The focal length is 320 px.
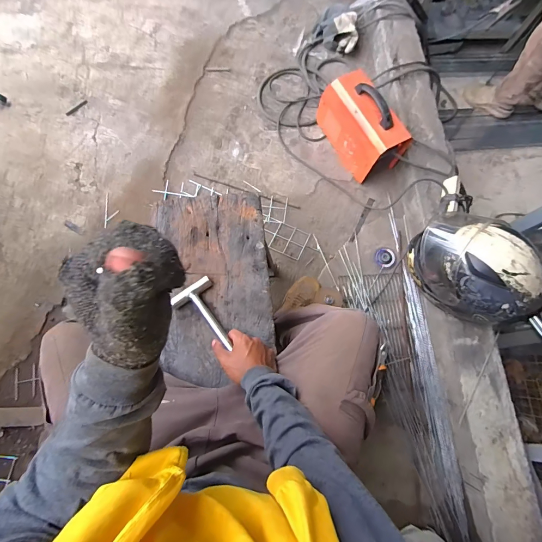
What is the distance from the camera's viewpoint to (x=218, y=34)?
1.430m

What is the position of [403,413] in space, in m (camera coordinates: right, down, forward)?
(0.408, 0.437, 0.974)

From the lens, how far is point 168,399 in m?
0.526

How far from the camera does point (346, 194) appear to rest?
1210mm

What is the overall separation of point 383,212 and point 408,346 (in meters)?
0.484

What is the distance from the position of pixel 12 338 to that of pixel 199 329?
2.450 ft

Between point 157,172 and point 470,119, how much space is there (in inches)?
61.48

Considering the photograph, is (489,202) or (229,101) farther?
(489,202)

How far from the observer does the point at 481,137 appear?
67.84 inches

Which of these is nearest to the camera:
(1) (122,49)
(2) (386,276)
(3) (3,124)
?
(2) (386,276)

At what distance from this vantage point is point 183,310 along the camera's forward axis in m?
0.649

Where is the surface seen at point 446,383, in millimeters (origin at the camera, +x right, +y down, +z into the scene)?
(545, 351, 990)

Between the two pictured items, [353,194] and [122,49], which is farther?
[122,49]

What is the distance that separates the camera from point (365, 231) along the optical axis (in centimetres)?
116.5

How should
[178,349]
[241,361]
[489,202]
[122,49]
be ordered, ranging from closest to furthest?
[241,361]
[178,349]
[122,49]
[489,202]

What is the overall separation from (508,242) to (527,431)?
2.039 feet

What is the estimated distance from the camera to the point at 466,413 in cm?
91.5

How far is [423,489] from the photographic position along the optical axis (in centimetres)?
91.9

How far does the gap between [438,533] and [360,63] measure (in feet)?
5.701

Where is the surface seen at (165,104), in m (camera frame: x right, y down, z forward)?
(-0.435, -0.685, 1.318)

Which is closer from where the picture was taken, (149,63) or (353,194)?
(353,194)

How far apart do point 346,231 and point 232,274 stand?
0.616m

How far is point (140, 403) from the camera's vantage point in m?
0.259
